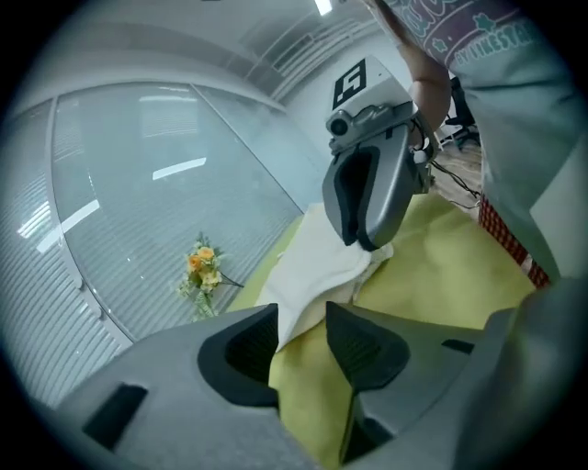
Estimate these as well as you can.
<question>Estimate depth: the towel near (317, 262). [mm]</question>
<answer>284 mm</answer>
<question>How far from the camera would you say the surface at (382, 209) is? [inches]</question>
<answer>2.9 in</answer>
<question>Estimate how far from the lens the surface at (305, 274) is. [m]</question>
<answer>0.275 m</answer>
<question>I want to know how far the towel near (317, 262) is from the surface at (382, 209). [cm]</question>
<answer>22.2 cm</answer>
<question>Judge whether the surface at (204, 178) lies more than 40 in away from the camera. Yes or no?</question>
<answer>no</answer>
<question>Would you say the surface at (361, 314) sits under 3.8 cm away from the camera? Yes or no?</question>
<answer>no</answer>
